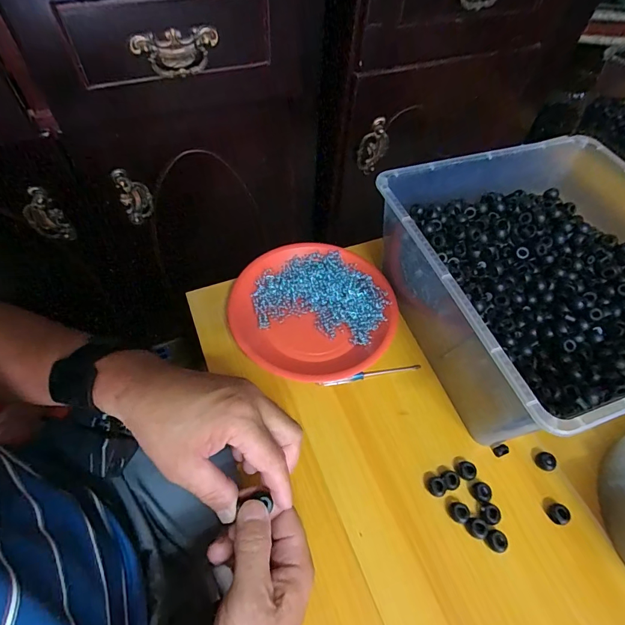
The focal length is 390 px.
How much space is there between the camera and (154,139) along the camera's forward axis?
0.491 metres

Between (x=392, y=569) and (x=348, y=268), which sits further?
(x=348, y=268)

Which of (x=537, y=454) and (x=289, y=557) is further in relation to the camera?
(x=537, y=454)

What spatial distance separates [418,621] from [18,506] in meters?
0.316

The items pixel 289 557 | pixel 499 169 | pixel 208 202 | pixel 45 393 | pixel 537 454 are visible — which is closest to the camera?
pixel 289 557

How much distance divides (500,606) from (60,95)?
65.7 cm

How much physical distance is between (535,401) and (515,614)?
0.188 metres

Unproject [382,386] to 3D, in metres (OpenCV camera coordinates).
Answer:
(0.078, 0.082, 0.429)

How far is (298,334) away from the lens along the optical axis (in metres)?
0.464

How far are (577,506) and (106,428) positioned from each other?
430 mm

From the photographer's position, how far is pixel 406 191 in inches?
17.50

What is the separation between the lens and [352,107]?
52.7cm

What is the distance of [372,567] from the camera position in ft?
1.100

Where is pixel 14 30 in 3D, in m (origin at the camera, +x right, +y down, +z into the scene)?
(-0.286, -0.270, 0.369)

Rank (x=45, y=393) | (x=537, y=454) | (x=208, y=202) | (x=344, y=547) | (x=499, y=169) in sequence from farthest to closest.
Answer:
(x=208, y=202), (x=499, y=169), (x=537, y=454), (x=344, y=547), (x=45, y=393)

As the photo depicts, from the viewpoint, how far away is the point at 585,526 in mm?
360

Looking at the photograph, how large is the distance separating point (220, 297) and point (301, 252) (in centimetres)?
12.2

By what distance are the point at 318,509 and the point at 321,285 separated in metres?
0.250

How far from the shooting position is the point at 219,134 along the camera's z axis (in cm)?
52.1

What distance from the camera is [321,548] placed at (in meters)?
0.348

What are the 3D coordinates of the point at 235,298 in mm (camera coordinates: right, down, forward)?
(-94, -16, 469)

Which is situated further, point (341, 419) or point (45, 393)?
point (341, 419)

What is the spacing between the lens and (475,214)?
1.486ft
